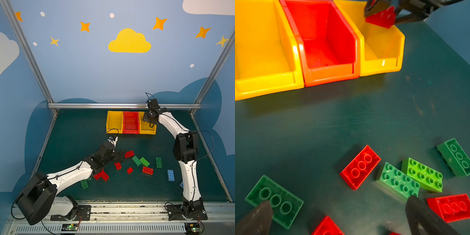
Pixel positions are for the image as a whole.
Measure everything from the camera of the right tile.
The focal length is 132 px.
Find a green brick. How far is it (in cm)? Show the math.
Position in the image: (281, 195)
Edges: (253, 187), (296, 216)
Span in pixels = sqrt((296 - 253)^2 + (216 - 187)^2) = 52 px
True span ≈ 6.5 cm
Depth = focal length * true span / span in pixels = 132 * 6.5 / 52 = 16.5 cm
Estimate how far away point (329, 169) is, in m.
0.218
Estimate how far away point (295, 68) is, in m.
0.225
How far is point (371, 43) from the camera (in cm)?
36.9
